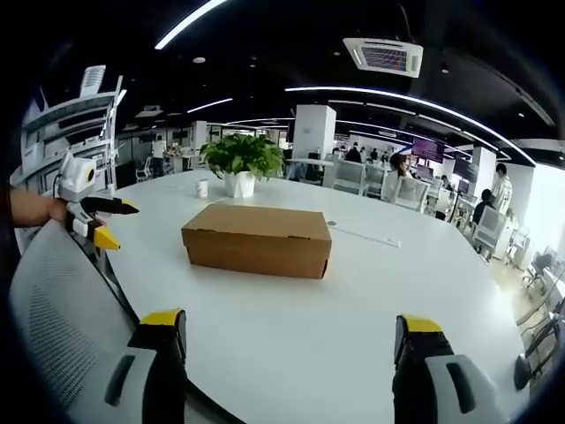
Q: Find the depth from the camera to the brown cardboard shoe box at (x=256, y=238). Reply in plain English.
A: The brown cardboard shoe box at (x=256, y=238) appears at a camera distance of 33.2 cm.
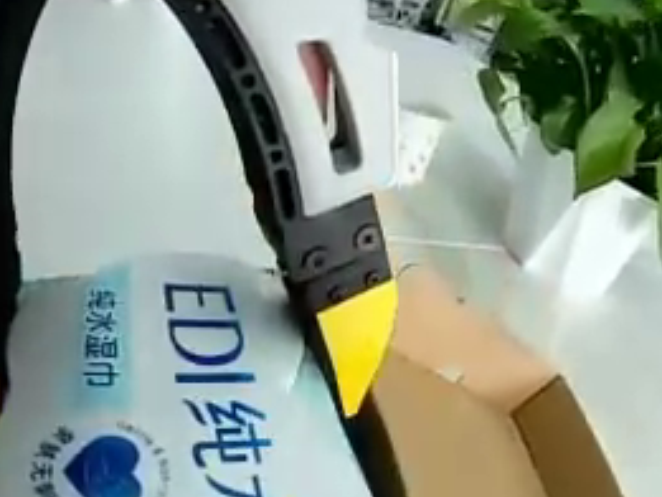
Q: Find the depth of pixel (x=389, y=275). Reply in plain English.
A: Pixel (x=389, y=275) appears at a camera distance of 12.0 cm.
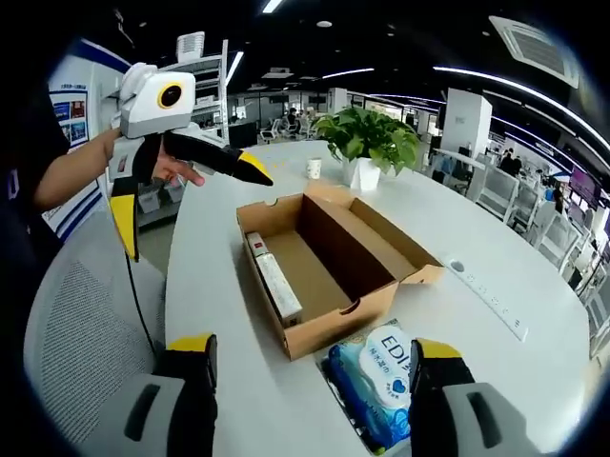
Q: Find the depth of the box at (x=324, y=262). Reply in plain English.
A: The box at (x=324, y=262) appears at a camera distance of 38.9 cm.
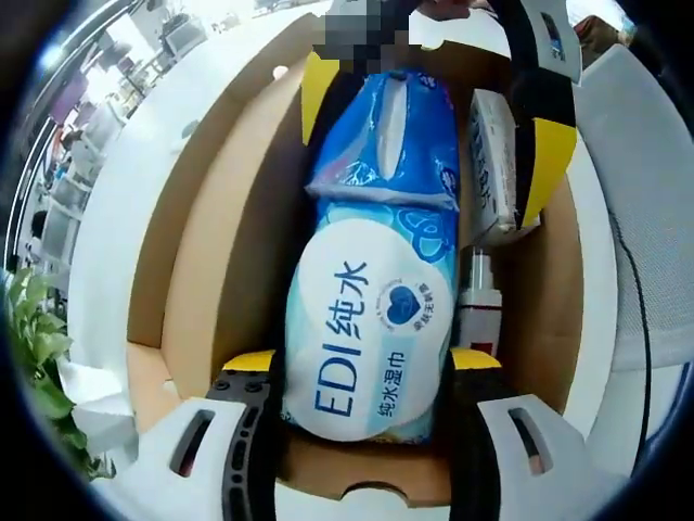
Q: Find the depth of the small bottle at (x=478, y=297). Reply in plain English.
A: The small bottle at (x=478, y=297) appears at a camera distance of 12.4 cm.
